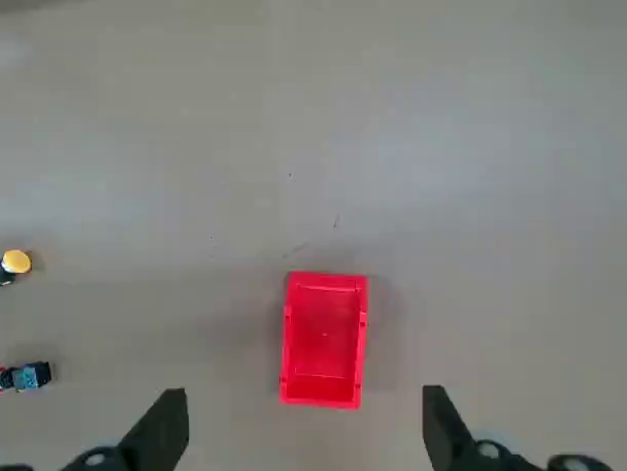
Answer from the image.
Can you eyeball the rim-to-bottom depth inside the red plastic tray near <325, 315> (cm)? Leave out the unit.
7
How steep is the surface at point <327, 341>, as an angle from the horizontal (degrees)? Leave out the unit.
1
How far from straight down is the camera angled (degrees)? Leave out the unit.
8
